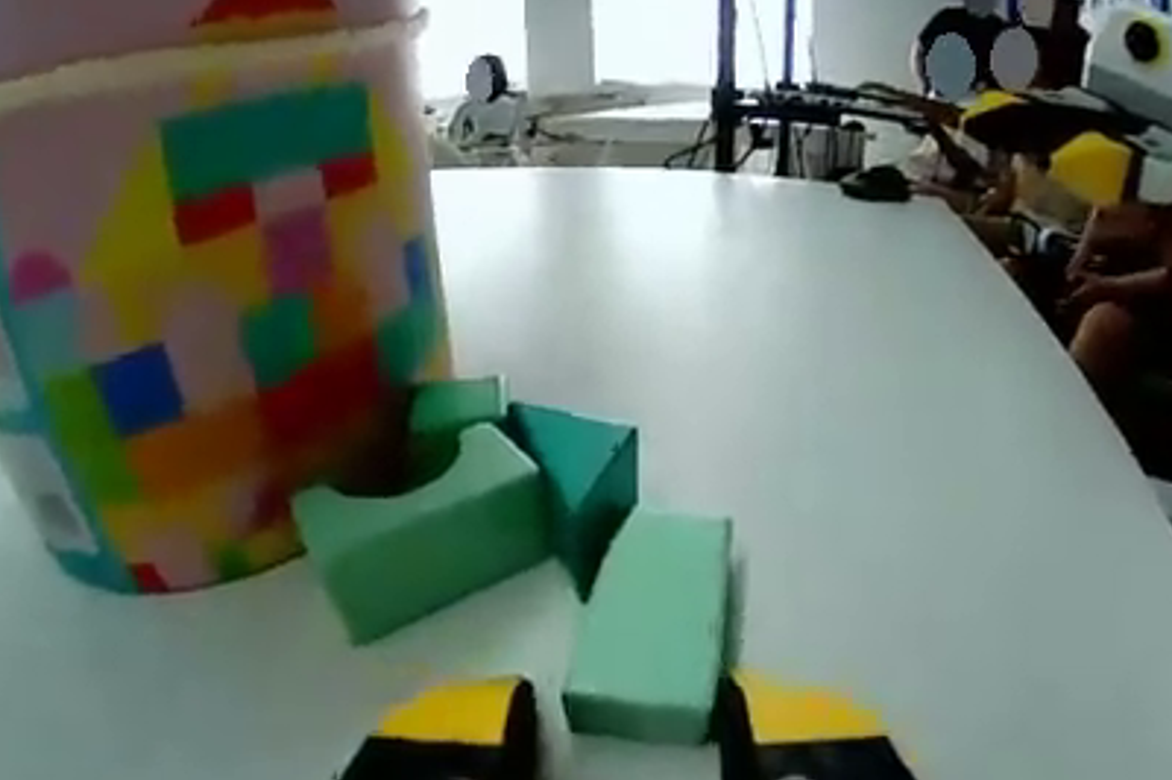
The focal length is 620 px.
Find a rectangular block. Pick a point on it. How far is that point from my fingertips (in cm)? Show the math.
Where the fingertips would meet: at (601, 651), depth: about 12.4 cm
Rectangular block: at (651, 631), depth: about 12.4 cm
Forward = object depth - fingertip depth = 12.4 - 12.4 = 0.0 cm
Right of the fingertips: about 1.1 cm
Down from the fingertips: about -0.4 cm
Distance = sqrt(forward^2 + right^2 + down^2) = sqrt(0.0^2 + 1.1^2 + (-0.4)^2) = 1.2 cm
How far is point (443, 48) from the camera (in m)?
4.395
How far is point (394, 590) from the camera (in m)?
0.136
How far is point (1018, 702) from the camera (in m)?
0.113
